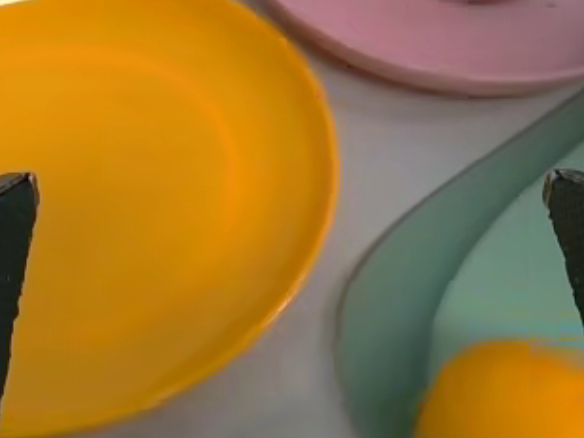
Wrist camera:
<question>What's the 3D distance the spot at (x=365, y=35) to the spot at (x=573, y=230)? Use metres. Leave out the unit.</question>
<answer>0.215</answer>
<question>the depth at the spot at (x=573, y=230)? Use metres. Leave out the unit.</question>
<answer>0.101</answer>
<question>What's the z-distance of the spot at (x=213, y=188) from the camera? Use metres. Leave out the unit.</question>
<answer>0.253</answer>
